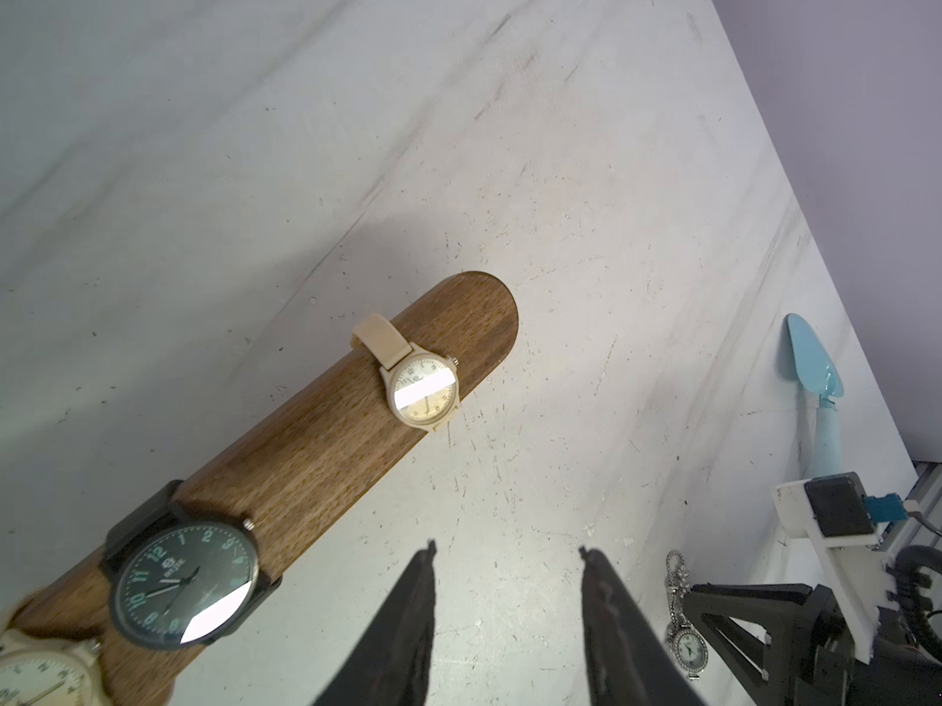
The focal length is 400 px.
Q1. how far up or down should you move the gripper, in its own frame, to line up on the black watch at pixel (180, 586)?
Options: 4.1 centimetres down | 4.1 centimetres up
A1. 4.1 centimetres down

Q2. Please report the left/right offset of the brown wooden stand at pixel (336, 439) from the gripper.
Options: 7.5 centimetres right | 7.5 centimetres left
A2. 7.5 centimetres left

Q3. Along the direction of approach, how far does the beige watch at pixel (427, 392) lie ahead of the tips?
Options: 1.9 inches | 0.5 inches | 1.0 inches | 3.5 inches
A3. 3.5 inches

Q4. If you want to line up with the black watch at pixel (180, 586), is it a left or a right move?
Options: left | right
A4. left

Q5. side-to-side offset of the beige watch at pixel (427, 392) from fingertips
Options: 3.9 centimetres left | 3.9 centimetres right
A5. 3.9 centimetres left

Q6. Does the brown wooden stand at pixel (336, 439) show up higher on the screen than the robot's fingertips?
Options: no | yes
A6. yes

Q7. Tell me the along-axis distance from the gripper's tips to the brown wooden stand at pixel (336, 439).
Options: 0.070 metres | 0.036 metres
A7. 0.070 metres

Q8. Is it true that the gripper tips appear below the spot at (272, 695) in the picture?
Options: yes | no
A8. no

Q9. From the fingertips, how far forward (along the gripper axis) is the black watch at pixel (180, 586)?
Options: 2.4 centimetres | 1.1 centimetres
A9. 2.4 centimetres

